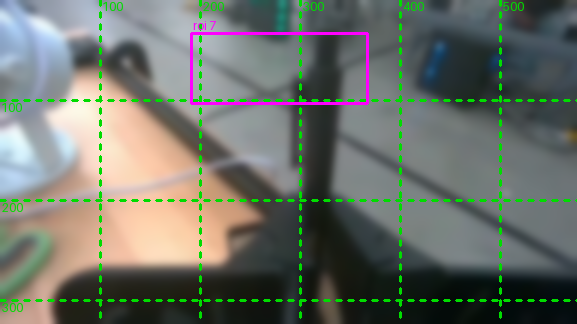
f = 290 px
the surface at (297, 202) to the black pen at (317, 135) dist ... 22 millimetres
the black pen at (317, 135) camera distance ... 89 millimetres
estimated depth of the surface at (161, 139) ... 332 millimetres
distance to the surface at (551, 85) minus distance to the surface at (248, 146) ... 453 millimetres
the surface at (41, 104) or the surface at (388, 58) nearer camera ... the surface at (41, 104)
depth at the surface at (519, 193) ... 1526 millimetres
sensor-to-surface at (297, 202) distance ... 93 millimetres
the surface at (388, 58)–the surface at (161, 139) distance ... 2935 millimetres
